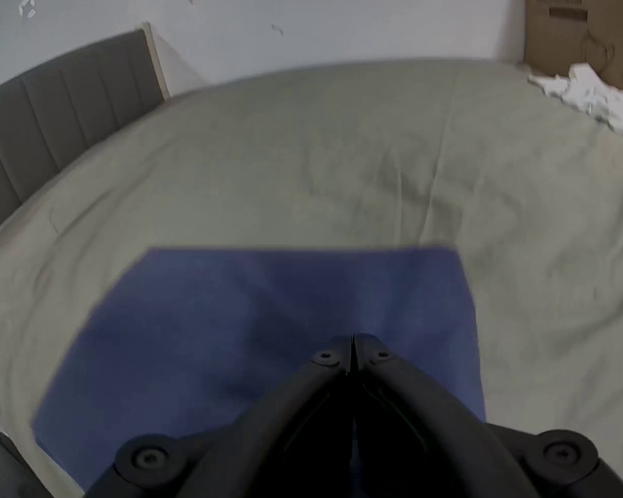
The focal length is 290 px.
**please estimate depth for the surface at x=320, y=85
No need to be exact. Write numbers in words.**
Sixty-three centimetres

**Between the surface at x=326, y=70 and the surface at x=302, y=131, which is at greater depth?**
The surface at x=326, y=70

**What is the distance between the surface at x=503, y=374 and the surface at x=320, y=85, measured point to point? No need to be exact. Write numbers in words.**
Seventy centimetres

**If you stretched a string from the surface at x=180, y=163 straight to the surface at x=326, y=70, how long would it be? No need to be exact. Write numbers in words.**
Sixty-two centimetres

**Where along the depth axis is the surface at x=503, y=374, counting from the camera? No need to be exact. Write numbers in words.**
Twelve centimetres

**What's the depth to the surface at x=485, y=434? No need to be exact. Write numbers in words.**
Five centimetres

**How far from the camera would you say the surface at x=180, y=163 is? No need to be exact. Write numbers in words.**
Forty-two centimetres

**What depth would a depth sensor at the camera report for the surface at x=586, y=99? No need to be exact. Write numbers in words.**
Thirty-three centimetres

